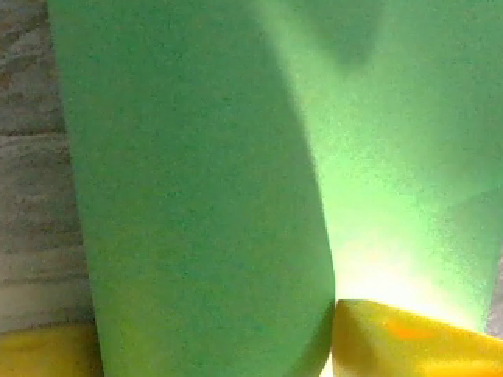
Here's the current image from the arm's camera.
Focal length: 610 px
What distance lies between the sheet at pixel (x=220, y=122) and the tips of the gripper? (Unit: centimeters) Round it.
~4 centimeters
